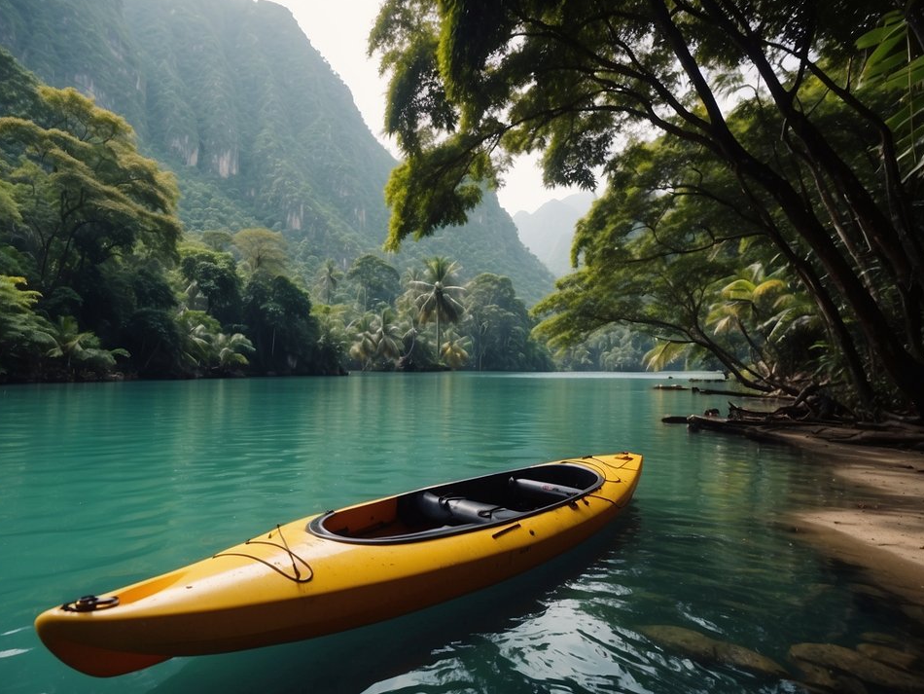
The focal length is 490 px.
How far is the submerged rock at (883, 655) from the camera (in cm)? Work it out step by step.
Endpoints: (856, 646), (916, 665)
Physical size ≈ 37.5 cm
Size in the image = √((916 − 856)² + (665 − 646)²) = 63 px
Distance = focal length × physical size ÷ size in the image = 490 × 37.5 ÷ 63 = 291.7 cm
